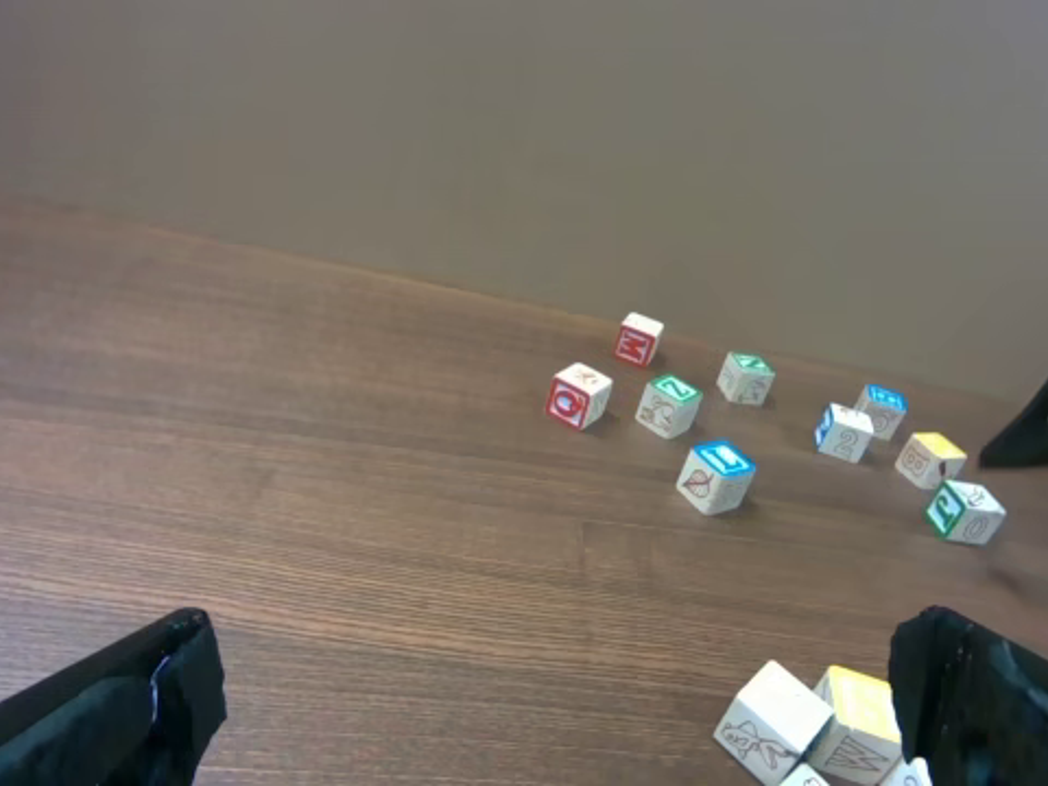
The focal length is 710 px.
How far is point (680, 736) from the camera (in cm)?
28.7
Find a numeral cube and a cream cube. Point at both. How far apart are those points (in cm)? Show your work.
Numeral cube: at (963, 511), depth ~ 45.0 cm
Cream cube: at (929, 459), depth ~ 50.6 cm
Offset across the image ~ 2.9 cm
Depth offset = 50.6 - 45.0 = 5.6 cm
Total distance = sqrt(offset across the image**2 + depth offset**2) = sqrt(2.9**2 + 5.6**2) = 6.3 cm
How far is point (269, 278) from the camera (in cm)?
54.5
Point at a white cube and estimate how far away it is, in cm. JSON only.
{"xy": [773, 721], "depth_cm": 26.8}
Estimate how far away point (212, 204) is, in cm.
57.3
